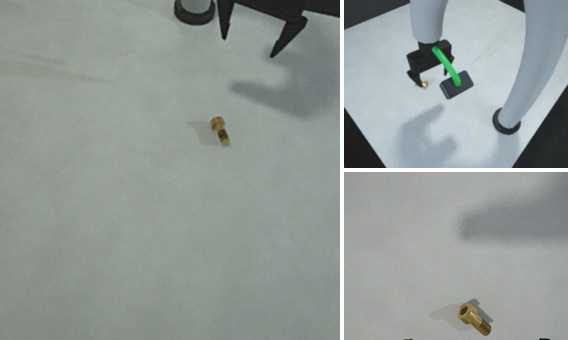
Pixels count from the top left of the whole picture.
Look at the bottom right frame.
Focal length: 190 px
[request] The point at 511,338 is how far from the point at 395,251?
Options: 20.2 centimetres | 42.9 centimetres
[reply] 20.2 centimetres
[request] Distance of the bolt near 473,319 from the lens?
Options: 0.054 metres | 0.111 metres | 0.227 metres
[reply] 0.227 metres
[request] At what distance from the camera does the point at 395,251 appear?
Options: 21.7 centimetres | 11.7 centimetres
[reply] 21.7 centimetres
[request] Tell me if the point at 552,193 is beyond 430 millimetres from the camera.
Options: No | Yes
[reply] No
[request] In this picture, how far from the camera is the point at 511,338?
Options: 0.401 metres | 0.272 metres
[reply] 0.272 metres
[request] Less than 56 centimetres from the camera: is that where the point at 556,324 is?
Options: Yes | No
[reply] Yes
